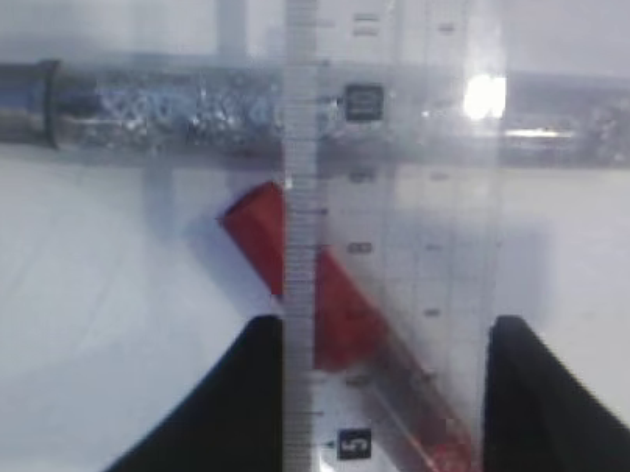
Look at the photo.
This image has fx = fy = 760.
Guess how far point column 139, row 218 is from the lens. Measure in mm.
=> 135 millimeters.
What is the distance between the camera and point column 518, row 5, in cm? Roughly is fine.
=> 13 centimeters.
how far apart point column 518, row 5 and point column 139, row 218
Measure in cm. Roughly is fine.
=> 7 centimeters.
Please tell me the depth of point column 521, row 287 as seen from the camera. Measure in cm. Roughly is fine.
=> 14 centimeters.
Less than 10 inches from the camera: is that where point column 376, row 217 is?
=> Yep.
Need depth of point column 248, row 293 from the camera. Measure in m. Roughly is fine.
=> 0.14 meters.
